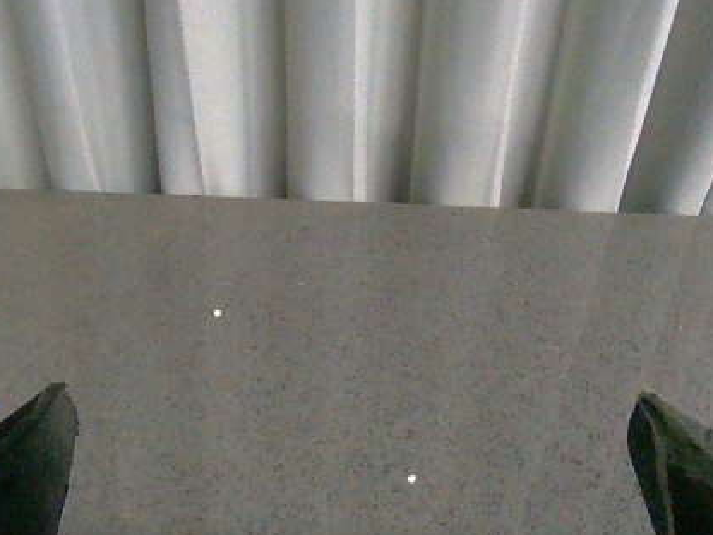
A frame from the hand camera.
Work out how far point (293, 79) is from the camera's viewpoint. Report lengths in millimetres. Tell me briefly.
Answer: The estimated depth of point (293, 79) from the camera is 635 millimetres.
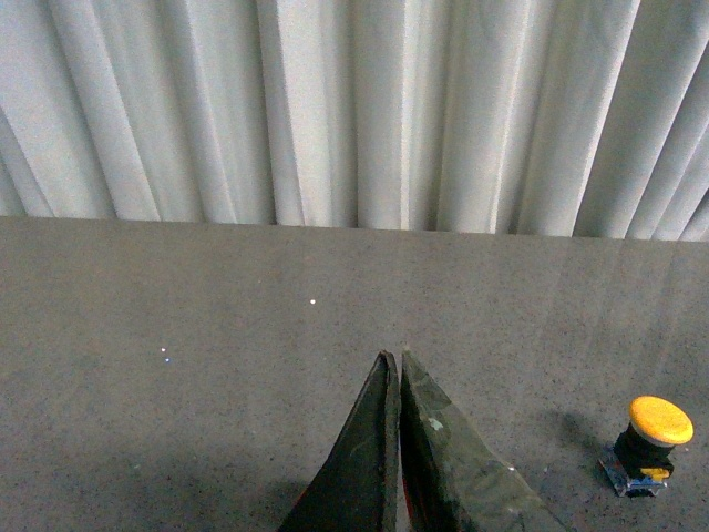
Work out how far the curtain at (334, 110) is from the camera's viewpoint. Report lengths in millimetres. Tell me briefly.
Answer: The estimated depth of the curtain at (334, 110) from the camera is 621 millimetres.
